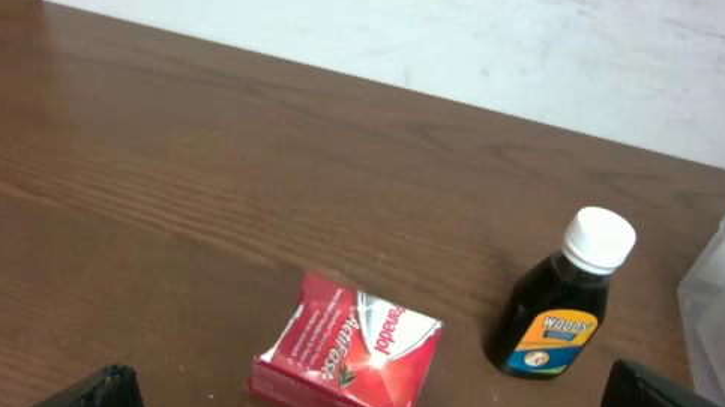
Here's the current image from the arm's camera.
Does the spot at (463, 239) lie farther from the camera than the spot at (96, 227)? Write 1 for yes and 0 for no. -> 1
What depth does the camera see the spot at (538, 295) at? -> About 10.3 inches
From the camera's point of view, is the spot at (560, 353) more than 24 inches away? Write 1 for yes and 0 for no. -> 0
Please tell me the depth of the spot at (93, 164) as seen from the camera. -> About 15.6 inches
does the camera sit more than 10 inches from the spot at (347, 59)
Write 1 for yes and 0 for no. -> 1
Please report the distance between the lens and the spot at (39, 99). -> About 18.2 inches
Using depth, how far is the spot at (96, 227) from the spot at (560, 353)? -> About 12.4 inches
